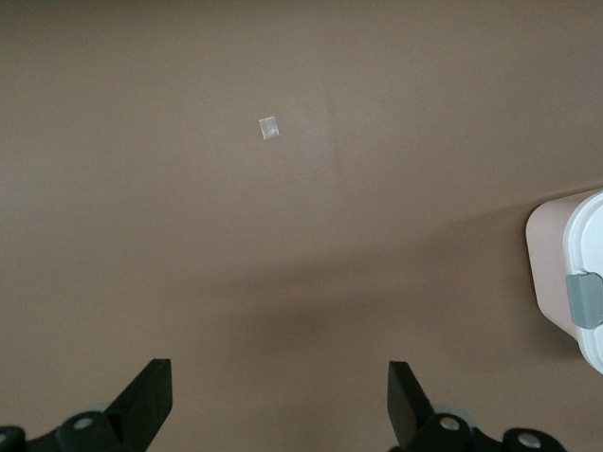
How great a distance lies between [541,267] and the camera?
1.688 ft

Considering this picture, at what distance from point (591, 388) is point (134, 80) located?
864mm

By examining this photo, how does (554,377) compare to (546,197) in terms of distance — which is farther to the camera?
(554,377)

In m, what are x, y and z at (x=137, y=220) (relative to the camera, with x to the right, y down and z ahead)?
(-0.252, -0.009, 0.567)

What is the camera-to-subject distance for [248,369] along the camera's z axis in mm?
597

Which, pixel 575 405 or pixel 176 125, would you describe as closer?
pixel 176 125

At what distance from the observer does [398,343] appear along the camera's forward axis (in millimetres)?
584

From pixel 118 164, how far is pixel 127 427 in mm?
518

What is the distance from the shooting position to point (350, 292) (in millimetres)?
574

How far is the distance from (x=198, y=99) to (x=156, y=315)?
0.34 meters

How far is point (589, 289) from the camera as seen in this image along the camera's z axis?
16.22 inches

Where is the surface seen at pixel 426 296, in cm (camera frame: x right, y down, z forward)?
(19.5, 11.0, 57.2)

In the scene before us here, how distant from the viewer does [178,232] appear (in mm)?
568

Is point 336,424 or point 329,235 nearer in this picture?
point 329,235

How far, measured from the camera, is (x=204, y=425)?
61.3 cm

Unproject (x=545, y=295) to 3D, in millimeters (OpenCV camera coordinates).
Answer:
(355, 101, 525)

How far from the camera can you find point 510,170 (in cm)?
54.3

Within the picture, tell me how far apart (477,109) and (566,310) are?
29.7 cm

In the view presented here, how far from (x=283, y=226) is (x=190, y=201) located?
0.15 m

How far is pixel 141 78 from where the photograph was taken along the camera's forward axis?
1.766ft

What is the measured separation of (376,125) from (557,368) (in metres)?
0.49
